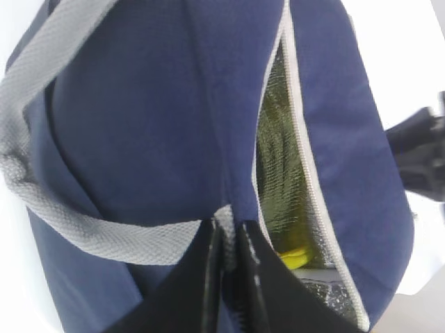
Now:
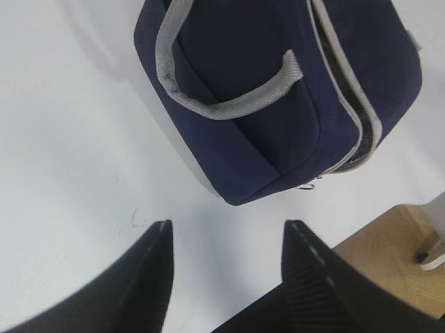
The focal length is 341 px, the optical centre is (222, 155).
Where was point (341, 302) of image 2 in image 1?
on the gripper
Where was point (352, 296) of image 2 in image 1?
on the gripper
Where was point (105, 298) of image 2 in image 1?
on the gripper
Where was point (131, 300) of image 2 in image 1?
on the gripper
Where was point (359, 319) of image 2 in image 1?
on the gripper
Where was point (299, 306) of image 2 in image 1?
on the gripper
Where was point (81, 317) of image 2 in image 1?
on the gripper
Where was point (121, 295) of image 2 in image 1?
on the gripper
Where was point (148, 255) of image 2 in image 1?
on the gripper
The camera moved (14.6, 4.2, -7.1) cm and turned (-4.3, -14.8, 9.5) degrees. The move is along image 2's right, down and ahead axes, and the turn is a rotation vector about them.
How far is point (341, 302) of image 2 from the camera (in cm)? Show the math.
Match in image 1: it moves with the camera, so can't triangulate
Depth ~ 7.0 cm
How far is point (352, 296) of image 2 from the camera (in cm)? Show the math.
Match in image 1: it moves with the camera, so can't triangulate
Depth ~ 7.3 cm
